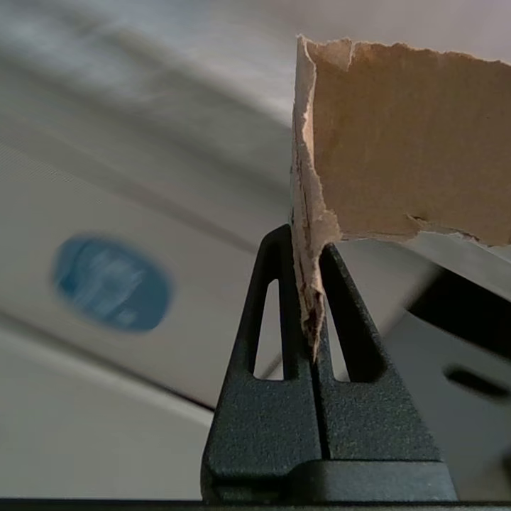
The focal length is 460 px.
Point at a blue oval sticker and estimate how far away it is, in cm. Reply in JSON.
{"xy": [111, 283], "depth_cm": 36.5}
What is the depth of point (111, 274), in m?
0.360
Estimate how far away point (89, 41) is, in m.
0.231
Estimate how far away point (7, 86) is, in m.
0.282
